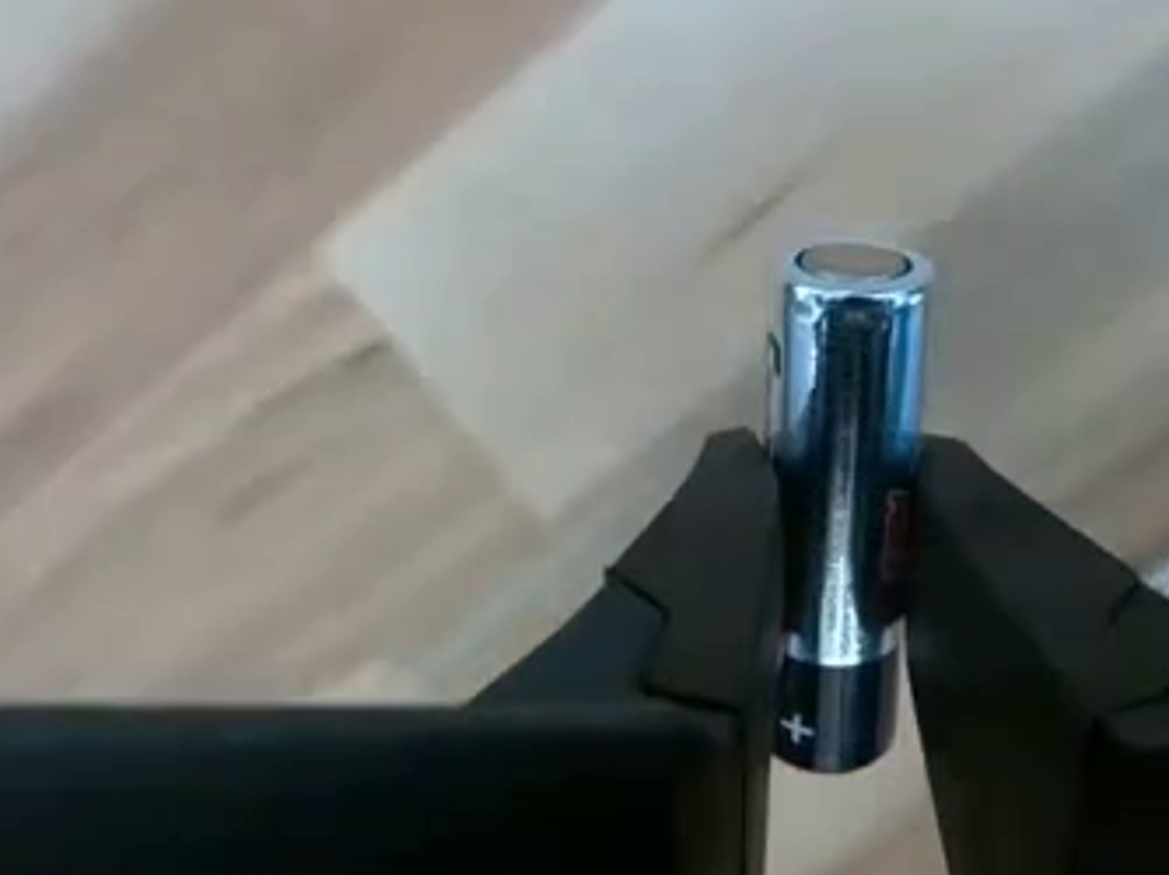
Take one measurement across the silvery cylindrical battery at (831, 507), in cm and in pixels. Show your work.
Actual size ~ 1.0 cm
Endpoints: (781, 504), (907, 512)
Size in the image = sqrt((907 - 781)**2 + (512 - 504)**2) = 126 px
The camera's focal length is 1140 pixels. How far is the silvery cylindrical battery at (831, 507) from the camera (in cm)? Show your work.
Distance = focal length * actual size / size in the image = 1140 * 1.0 / 126 = 9.0 cm
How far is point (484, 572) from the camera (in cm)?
14.0
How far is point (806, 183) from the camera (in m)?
0.126
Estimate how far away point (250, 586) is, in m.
0.143
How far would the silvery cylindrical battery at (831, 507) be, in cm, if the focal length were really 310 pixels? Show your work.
Distance = focal length * actual size / size in the image = 310 * 1.0 / 126 = 2.5 cm
